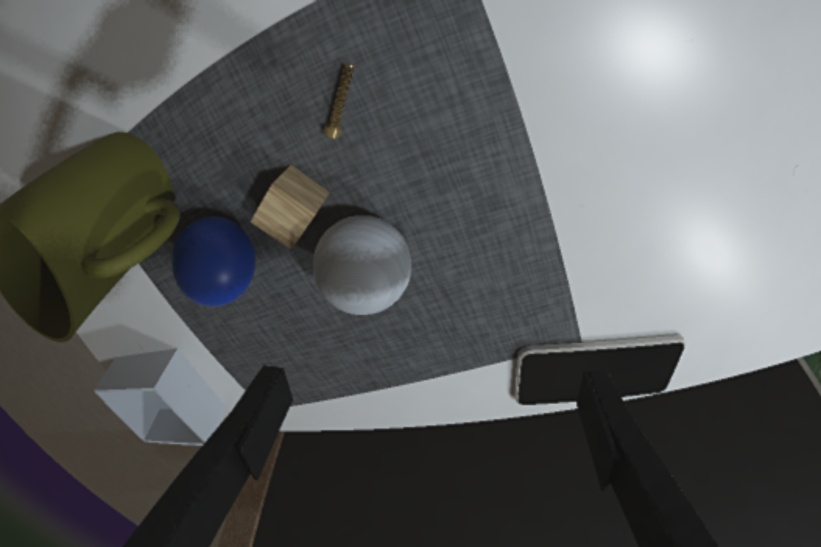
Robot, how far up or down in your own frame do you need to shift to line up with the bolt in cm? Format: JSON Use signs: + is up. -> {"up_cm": 9}
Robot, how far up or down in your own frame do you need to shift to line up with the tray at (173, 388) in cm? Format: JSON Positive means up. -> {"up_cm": -13}
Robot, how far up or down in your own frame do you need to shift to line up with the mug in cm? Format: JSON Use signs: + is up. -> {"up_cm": 5}
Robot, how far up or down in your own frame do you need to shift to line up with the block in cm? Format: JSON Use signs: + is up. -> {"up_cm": 4}
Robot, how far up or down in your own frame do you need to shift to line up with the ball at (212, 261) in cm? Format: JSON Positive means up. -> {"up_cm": 1}
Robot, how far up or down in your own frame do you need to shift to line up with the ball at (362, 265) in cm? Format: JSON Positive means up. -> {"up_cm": 1}
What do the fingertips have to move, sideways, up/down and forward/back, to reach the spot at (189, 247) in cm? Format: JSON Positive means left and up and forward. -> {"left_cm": 15, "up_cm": 2, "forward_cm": 8}
